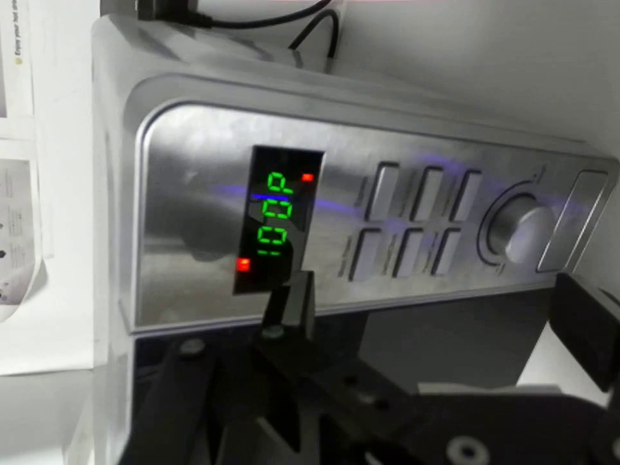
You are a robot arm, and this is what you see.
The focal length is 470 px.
In camera coordinates, the surface at <444, 206> has a depth of 187 millimetres.
Of the surface at <509, 267> and the surface at <523, 361>, the more remote from the camera is the surface at <523, 361>.
From the lens, the surface at <576, 39> is about 263 millimetres away.
